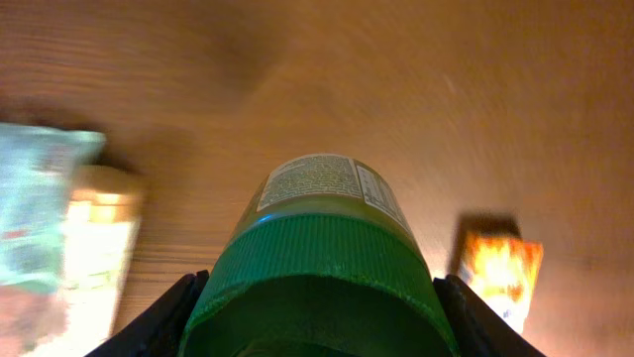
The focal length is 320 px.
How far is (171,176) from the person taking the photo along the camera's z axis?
0.884 feet

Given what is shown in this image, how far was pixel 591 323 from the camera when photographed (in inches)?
11.56

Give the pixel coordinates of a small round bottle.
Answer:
(316, 214)

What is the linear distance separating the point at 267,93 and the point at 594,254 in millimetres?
316

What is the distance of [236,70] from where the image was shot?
0.834 ft

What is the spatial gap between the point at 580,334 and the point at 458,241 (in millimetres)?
152

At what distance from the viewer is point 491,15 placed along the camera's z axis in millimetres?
245

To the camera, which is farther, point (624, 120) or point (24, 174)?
point (624, 120)

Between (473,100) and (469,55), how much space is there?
3.5 cm

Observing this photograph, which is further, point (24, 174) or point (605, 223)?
point (605, 223)

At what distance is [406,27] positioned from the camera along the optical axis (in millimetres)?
247

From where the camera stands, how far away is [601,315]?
0.292m

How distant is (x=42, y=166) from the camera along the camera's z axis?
0.772 feet

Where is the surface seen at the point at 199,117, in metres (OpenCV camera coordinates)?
(-0.093, -0.049, 0.261)

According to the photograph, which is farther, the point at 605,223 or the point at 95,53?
the point at 605,223

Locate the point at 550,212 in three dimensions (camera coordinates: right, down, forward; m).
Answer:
(0.203, 0.030, 0.273)

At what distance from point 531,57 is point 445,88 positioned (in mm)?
71

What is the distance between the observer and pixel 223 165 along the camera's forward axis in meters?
0.268
